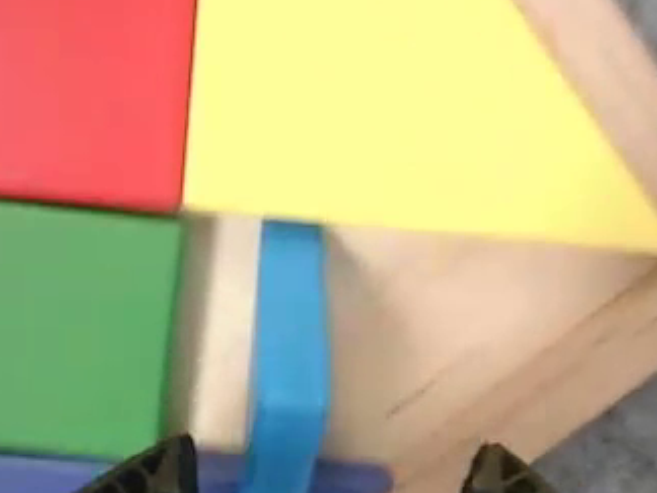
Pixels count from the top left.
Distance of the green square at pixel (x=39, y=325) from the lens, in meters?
0.123 m.

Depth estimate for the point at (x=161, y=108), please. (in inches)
4.7 in.

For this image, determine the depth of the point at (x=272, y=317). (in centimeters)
11.4 cm.

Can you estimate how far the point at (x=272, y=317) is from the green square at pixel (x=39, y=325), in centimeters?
3.4 cm.

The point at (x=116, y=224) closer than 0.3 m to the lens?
Yes.

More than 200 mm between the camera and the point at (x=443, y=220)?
No.

